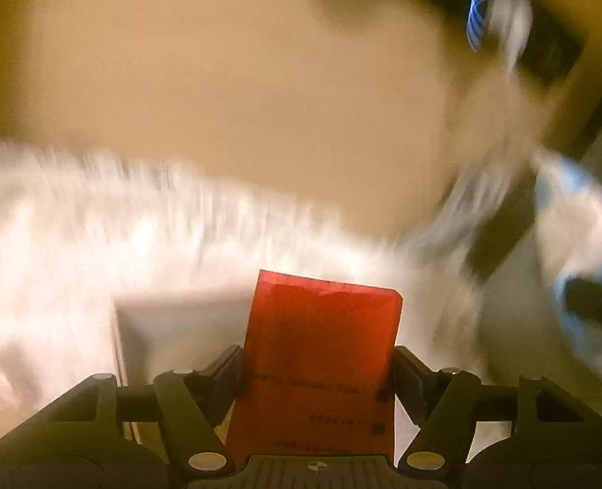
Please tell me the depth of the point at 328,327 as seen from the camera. roughly 0.119 m
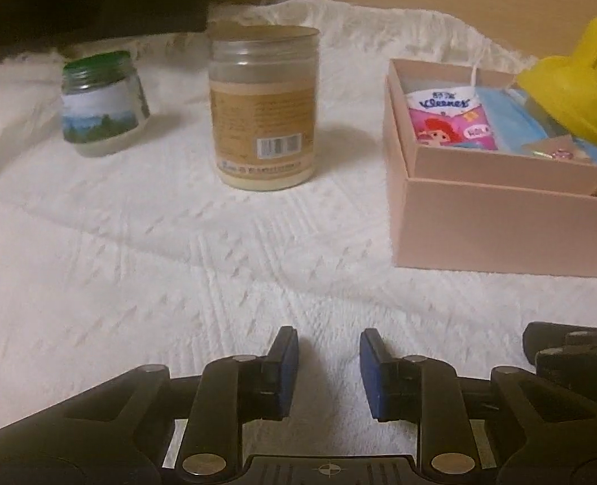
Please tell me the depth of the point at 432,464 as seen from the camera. roughly 0.060 m
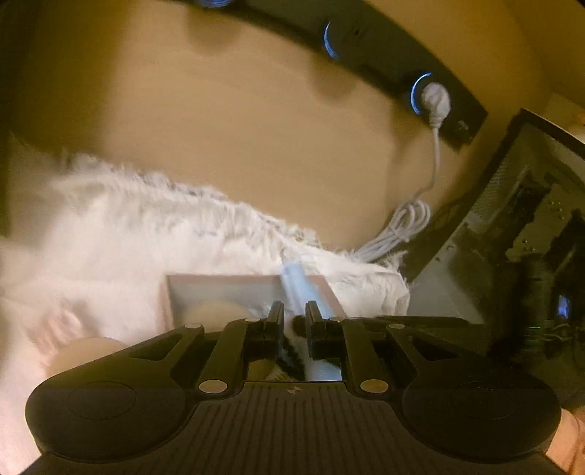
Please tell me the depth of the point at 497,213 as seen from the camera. roughly 0.328 m
